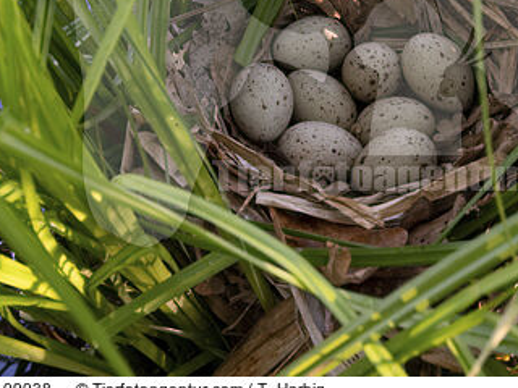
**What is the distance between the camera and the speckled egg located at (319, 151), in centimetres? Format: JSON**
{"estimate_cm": 43.8}

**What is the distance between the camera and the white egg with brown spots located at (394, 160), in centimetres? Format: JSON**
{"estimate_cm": 42.1}

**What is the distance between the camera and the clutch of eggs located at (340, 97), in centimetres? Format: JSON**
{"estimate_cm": 47.9}

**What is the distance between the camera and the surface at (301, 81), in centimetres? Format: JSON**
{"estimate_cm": 47.5}

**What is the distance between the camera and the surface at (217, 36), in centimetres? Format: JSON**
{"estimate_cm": 43.7}

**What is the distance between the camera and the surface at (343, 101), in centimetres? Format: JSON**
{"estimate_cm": 48.1}

